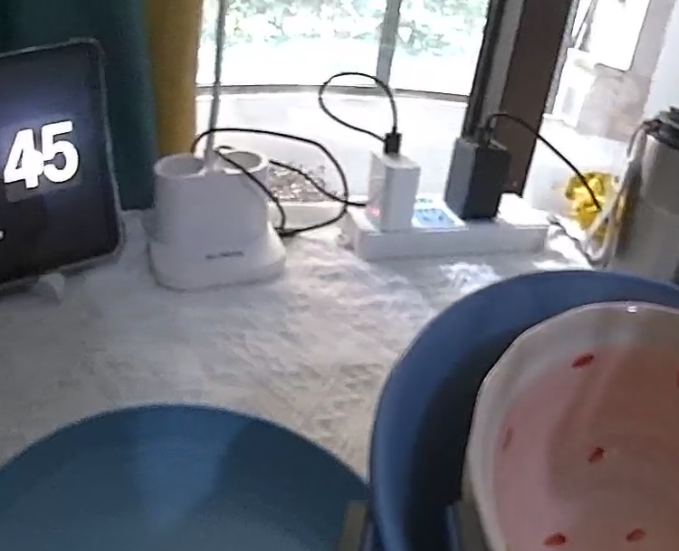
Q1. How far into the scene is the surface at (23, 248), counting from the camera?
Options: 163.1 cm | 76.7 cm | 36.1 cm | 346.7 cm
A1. 36.1 cm

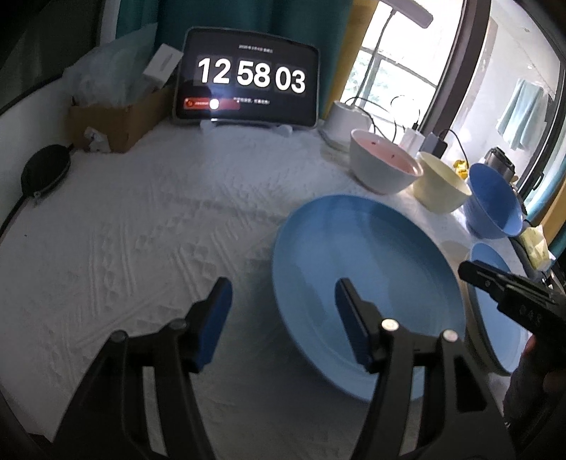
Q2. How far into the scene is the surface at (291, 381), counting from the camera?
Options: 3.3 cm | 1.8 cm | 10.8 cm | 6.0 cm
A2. 10.8 cm

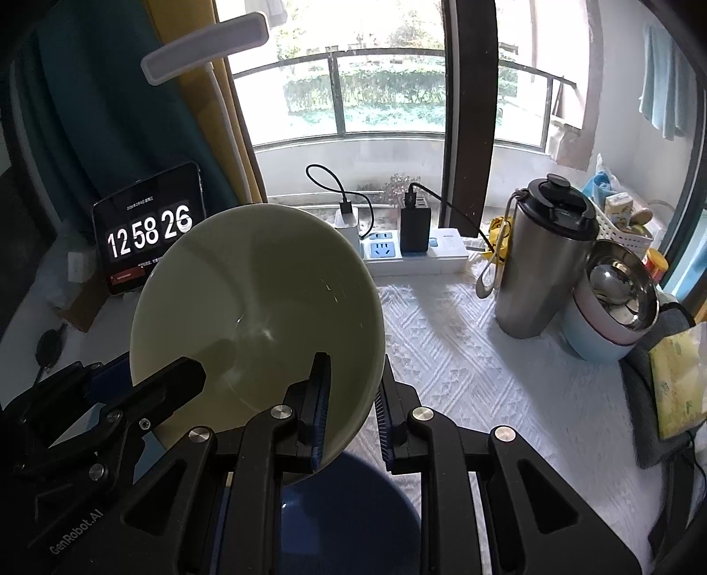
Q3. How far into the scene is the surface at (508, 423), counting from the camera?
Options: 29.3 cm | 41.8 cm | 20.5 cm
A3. 20.5 cm

